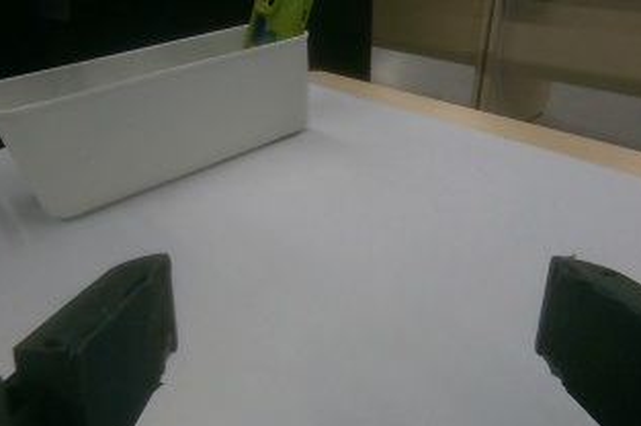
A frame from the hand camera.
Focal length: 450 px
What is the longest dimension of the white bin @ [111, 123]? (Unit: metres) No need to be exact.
0.26 metres
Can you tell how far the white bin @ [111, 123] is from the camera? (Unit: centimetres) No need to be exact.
34 centimetres
